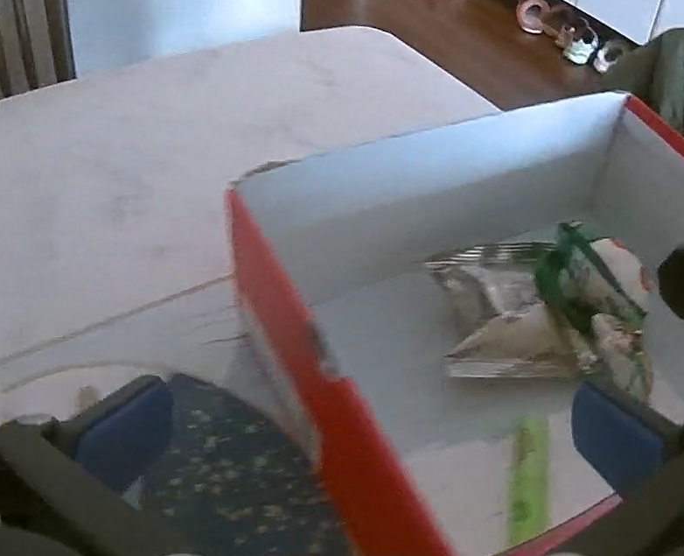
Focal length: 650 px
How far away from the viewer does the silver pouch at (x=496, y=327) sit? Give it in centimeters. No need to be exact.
Close to 35 cm.
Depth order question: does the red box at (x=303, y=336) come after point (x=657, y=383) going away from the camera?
no
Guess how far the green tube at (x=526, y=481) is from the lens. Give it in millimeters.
That's 318 mm.
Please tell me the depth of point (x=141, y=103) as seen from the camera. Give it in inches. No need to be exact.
21 in.
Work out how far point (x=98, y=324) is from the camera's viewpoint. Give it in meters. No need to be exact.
It's 0.38 m away.
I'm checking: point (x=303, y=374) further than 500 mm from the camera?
no
